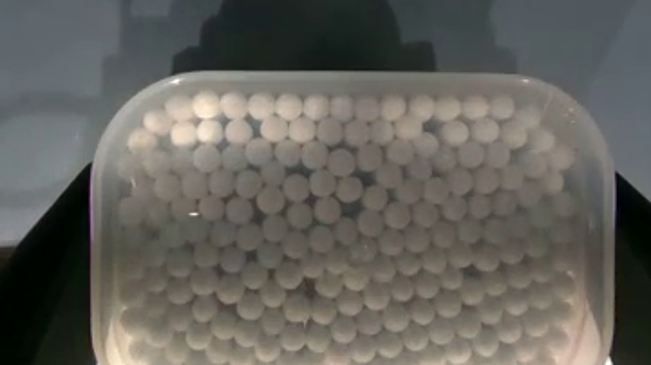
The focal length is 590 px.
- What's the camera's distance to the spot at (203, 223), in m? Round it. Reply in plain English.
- The spot at (203, 223) has a depth from the camera of 0.11 m.
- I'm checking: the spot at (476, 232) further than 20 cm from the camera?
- No
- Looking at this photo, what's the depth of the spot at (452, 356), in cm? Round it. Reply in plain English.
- The depth of the spot at (452, 356) is 11 cm.
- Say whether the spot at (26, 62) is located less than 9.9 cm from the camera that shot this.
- No
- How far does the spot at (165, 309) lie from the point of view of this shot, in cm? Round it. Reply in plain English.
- The depth of the spot at (165, 309) is 11 cm.
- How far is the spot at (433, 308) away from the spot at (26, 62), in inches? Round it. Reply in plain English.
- The spot at (26, 62) lies at a distance from the spot at (433, 308) of about 5 in.
